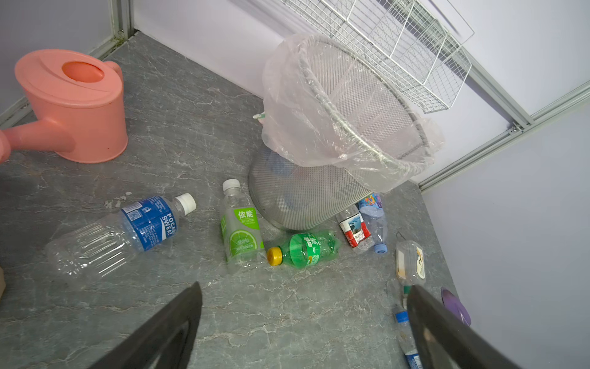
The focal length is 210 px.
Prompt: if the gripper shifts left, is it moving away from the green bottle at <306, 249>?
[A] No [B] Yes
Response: [B] Yes

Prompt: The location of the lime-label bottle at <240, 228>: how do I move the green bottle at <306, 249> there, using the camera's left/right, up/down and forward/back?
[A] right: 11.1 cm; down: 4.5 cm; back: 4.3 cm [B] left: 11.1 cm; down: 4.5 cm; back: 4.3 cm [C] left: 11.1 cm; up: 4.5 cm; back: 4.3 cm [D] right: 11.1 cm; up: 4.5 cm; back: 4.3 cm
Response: [C] left: 11.1 cm; up: 4.5 cm; back: 4.3 cm

